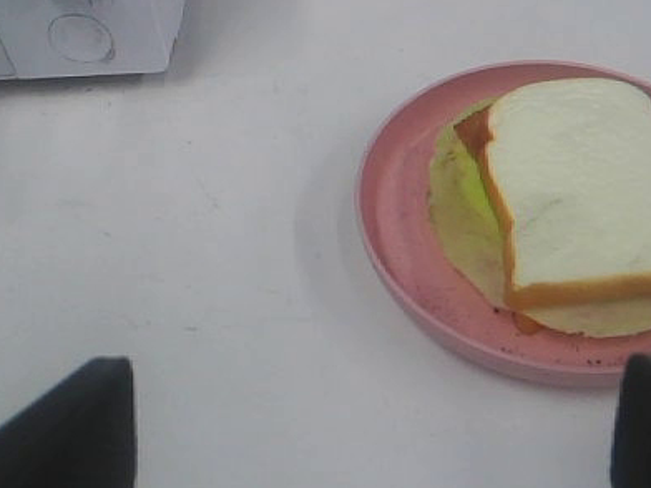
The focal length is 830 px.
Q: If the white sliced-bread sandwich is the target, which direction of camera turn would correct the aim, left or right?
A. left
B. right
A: B.
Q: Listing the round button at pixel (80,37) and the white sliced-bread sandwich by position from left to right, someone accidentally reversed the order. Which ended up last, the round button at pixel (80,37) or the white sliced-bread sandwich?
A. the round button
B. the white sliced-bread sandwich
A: A.
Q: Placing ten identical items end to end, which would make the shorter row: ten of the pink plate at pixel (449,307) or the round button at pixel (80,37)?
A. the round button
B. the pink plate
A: A.
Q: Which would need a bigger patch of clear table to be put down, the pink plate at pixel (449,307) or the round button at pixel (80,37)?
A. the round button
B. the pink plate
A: B.
